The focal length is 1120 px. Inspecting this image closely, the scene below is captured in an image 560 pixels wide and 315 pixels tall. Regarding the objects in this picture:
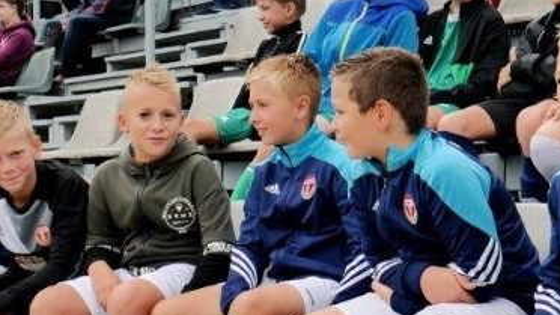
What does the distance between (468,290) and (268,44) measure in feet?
7.92

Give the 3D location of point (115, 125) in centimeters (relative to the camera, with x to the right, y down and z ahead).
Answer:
(-75, -14, 525)

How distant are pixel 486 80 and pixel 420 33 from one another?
1.54 ft

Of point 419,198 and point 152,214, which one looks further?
point 152,214

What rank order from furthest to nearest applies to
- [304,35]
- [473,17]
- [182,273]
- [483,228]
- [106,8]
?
[106,8]
[304,35]
[473,17]
[182,273]
[483,228]

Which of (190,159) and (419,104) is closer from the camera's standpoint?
(419,104)

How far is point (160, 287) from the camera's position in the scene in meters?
2.90

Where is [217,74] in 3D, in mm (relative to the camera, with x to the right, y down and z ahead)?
(-325, -435, 5949)

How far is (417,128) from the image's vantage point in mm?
2415

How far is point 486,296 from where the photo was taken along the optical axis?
2285 millimetres

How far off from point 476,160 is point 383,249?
29 centimetres

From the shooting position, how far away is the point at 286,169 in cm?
284

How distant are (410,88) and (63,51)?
5837 mm

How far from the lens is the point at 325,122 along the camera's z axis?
3630 millimetres

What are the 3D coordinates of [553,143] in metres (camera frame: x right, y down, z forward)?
(0.68, -0.03, 2.74)

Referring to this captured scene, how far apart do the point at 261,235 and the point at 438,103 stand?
3.18 feet

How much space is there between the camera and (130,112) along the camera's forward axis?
313 cm

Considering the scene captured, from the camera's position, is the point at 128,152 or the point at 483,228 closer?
the point at 483,228

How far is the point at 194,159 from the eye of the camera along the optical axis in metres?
3.13

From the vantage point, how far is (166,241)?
3115 mm

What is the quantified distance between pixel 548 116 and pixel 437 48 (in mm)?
910

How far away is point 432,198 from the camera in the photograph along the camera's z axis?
2.28m

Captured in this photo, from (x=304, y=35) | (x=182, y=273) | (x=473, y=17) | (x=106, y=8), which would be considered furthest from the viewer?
(x=106, y=8)
